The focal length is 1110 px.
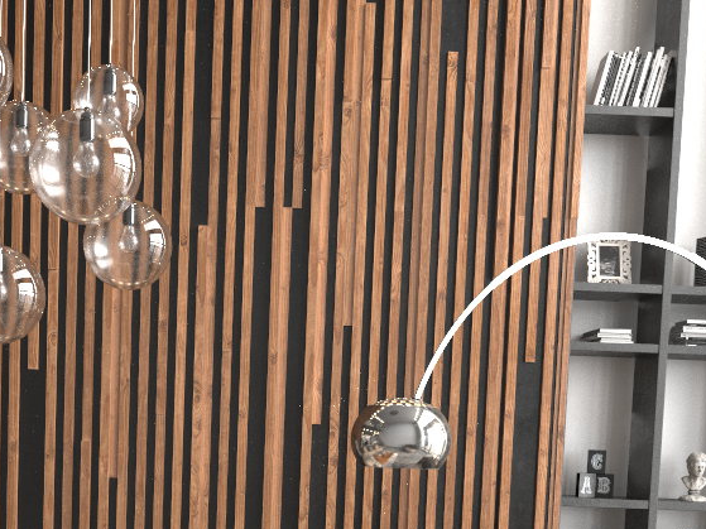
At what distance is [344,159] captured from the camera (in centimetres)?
527

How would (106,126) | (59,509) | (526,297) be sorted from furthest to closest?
(526,297) → (59,509) → (106,126)

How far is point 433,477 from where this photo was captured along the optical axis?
509 cm

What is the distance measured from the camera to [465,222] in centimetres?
527

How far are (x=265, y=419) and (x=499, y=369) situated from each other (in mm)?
1102

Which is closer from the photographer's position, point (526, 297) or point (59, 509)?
point (59, 509)

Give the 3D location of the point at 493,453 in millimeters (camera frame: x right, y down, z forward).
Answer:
(654, 865, 5125)

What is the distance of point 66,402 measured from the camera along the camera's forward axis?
197 inches

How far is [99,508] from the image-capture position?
16.2 feet

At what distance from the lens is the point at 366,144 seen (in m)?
5.27

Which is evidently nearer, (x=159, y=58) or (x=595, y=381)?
(x=159, y=58)

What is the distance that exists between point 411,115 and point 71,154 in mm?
3164

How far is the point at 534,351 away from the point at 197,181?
1.73 meters

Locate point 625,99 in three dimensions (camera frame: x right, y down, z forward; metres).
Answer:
(1.28, -0.75, 5.66)

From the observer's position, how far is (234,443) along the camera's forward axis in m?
5.05

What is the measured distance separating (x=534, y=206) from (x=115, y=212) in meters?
3.19

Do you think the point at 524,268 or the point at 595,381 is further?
the point at 595,381

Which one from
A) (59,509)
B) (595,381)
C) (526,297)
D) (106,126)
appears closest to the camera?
(106,126)

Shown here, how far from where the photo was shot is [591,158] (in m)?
5.89

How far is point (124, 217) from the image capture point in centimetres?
295

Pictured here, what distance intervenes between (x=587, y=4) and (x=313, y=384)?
6.85ft

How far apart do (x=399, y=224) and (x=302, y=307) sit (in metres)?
0.58

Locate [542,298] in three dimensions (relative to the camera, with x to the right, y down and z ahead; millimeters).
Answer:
(869, 164, 5266)
